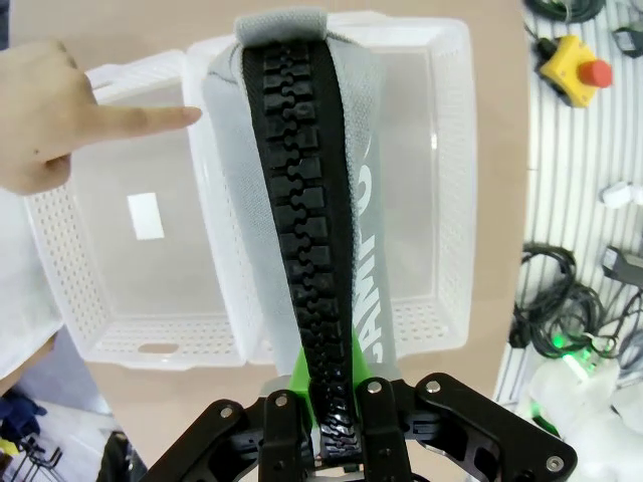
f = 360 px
Point (93, 259) lies at roughly 383 mm from the camera.
Point (372, 312) lies at roughly 161 mm from the camera.
Point (311, 111) lies at roughly 88 mm from the camera.
